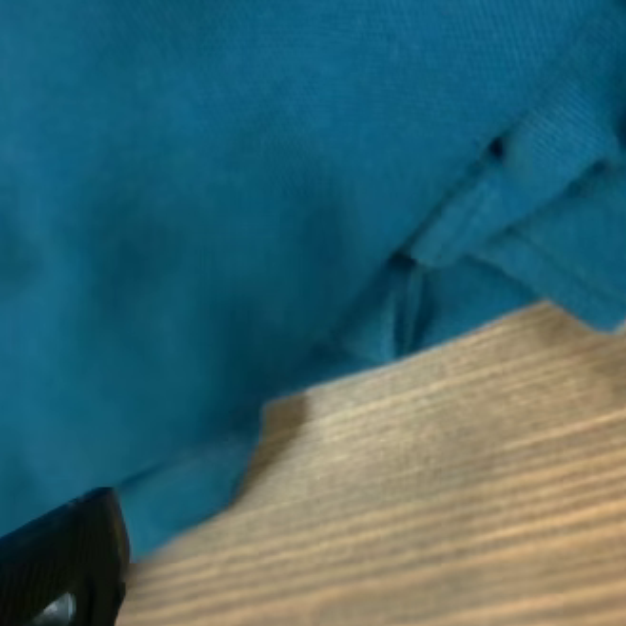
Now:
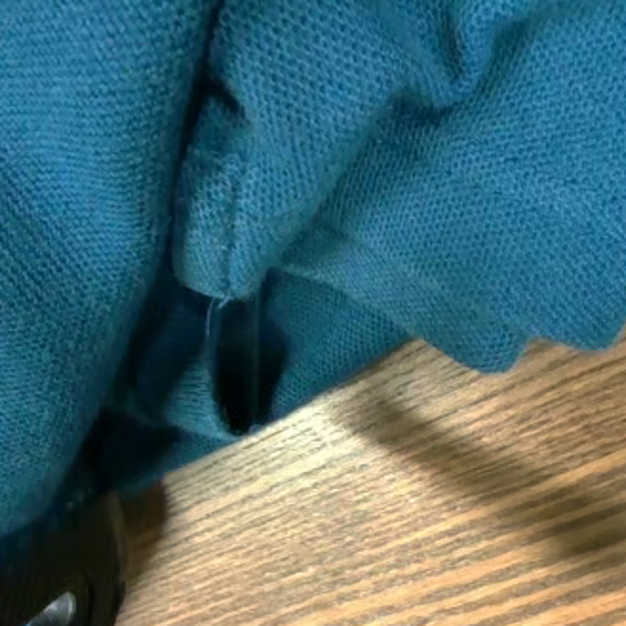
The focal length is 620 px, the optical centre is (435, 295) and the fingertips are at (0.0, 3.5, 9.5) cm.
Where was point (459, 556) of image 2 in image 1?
[536, 464]
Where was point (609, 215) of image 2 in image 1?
out of view
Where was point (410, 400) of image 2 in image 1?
[520, 348]
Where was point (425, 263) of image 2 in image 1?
[576, 259]
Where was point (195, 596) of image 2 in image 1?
[315, 484]
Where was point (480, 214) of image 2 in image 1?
[620, 233]
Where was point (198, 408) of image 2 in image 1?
[378, 340]
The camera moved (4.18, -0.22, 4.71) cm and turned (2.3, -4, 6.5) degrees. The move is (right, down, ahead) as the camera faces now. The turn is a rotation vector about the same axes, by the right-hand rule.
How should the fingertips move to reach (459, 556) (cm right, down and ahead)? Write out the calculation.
Match in image 1: (536, 464)
Lens distortion: small
Without the rotation = (536, 464) rotated by (-2.3, 4, -6.5) degrees = (603, 478)
Shift in x = 603 - 459 = 144 px
Pixels from centre = 603 - 435 = 168 px
Depth = (focal length * move right - pixels from centre * move ahead) / shift = (620 * 4.18 - 168 * 4.71) / 144 = (2591.6 - 791.28) / 144 = 1800.32 / 144 = 12.5 cm
Right of the camera = (x - centre x) * depth / focal length = (459 - 435) * 12.5 / 620 = 0.5 cm
Down from the camera = (y - centre y) * depth / focal length = (556 - 295) * 12.5 / 620 = 5.3 cm
From the fingertips = (right, down, depth) - fingertips = (0.5, 5.3, 12.5) - (0.0, 3.5, 9.5) = (0.5, 1.8, 3.0) cm
Would the fingertips close on that exact spot? no
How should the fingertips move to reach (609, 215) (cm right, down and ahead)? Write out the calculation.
Match in image 1: out of view, so can't triangulate
Estimated depth: about 8.0 cm
Right of the camera = (x - centre x) * depth / focal length = (609 - 435) * 8.0 / 620 = 2.2 cm
Down from the camera = (y - centre y) * depth / focal length = (215 - 295) * 8.0 / 620 = -1.0 cm
From the fingertips = (right, down, depth) - fingertips = (2.2, -1.0, 8.0) - (0.0, 3.5, 9.5) = (2.2, -4.5, -1.5) cm
Would the fingertips close on that exact spot? no
